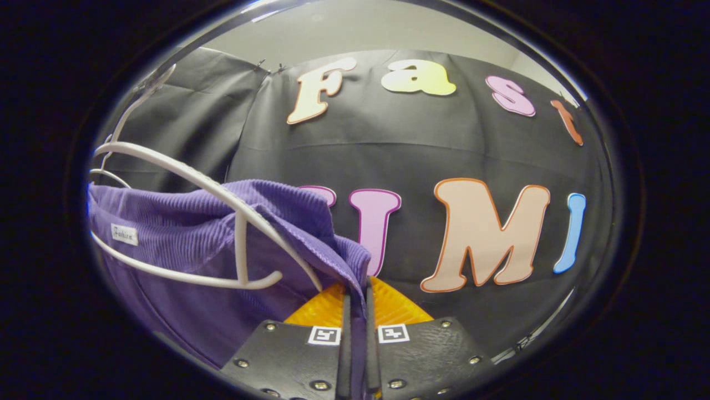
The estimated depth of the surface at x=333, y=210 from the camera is 436mm.
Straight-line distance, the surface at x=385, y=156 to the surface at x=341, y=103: 273mm.
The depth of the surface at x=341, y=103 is 476mm.
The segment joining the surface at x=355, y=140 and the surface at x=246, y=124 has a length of 505mm.
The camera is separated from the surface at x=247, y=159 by 530mm.
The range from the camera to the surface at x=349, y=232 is 418mm.
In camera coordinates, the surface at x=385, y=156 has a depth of 405mm.
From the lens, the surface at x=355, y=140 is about 438mm away.
